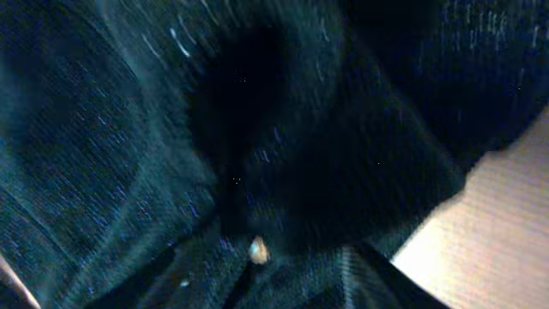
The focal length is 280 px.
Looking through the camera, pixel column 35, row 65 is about 13.7cm away.
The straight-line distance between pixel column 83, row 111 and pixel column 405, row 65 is 14.5cm.
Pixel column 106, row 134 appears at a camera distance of 13.3cm.
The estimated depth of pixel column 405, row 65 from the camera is 10.2cm.
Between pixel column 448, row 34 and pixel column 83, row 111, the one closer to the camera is pixel column 448, row 34.
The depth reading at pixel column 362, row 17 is 10.4cm.
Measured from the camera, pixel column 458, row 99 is 10.2cm away.
